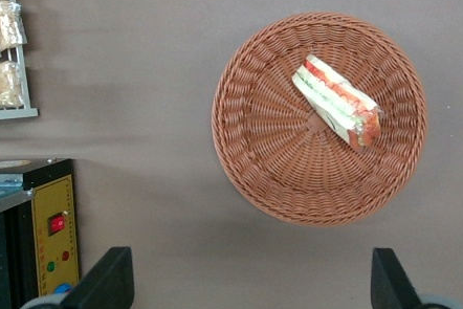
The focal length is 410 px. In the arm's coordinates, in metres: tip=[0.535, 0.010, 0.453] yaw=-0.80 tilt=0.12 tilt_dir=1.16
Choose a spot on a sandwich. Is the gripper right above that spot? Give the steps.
Sandwich: pixel (337, 101)
Where the gripper would land: (289, 141)
Error right in the image: about 0.063 m
Error up in the image: about 0.060 m
Image right, in the arm's axes = (cos(yaw), sin(yaw)) = (cos(-0.80), sin(-0.80)) = (0.697, -0.717)
Image up, in the arm's axes = (-sin(yaw), cos(yaw)) = (0.717, 0.697)
Move = error right * image right + error up * image up = 0.063 * (0.697, -0.717) + 0.060 * (0.717, 0.697) = (0.087, -0.003) m
New position = tip + move = (0.535, 0.010) + (0.087, -0.003) = (0.622, 0.007) m
Distance to move = sqrt(0.087^2 + (-0.003)^2) = 0.087 m
Lined up (within 0.02 m)? 0.087 >= 0.02, so no
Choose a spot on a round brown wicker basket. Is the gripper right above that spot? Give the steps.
Round brown wicker basket: pixel (263, 171)
Where the gripper would land: (289, 141)
Error right in the image: about -0.038 m
Error up in the image: about -0.042 m
Image right, in the arm's axes = (cos(yaw), sin(yaw)) = (cos(-0.80), sin(-0.80)) = (0.697, -0.717)
Image up, in the arm's axes = (-sin(yaw), cos(yaw)) = (0.717, 0.697)
Move = error right * image right + error up * image up = -0.038 * (0.697, -0.717) + (-0.042) * (0.717, 0.697) = (-0.057, -0.002) m
New position = tip + move = (0.535, 0.010) + (-0.057, -0.002) = (0.478, 0.008) m
Distance to move = sqrt((-0.057)^2 + (-0.002)^2) = 0.057 m
Lined up (within 0.02 m)? 0.057 >= 0.02, so no
